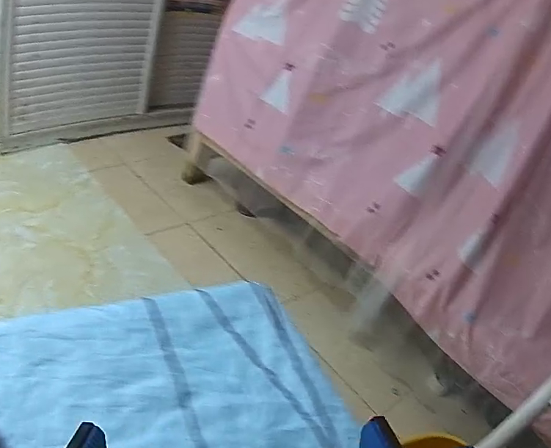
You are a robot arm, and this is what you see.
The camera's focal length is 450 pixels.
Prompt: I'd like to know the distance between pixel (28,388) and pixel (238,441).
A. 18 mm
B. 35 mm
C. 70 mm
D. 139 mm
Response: D

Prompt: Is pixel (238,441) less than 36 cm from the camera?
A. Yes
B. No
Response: A

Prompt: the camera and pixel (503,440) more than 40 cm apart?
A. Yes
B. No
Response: A

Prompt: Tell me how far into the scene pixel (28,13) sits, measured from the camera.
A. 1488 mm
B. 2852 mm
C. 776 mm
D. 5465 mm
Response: A

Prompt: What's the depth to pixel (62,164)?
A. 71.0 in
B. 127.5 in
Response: A

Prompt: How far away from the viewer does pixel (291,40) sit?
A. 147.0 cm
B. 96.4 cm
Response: A

